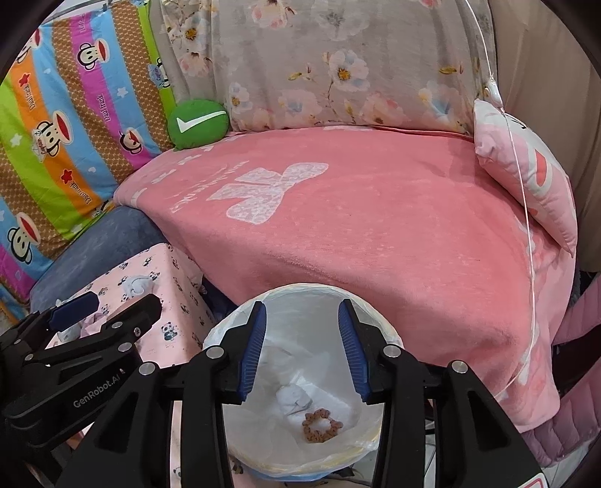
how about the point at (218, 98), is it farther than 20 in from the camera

yes

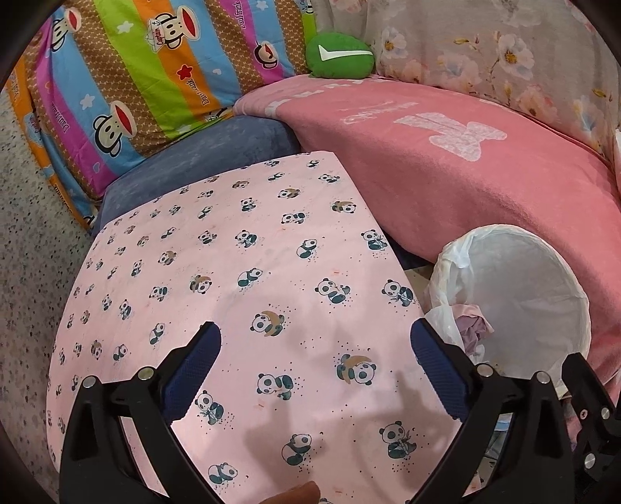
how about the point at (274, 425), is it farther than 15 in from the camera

no

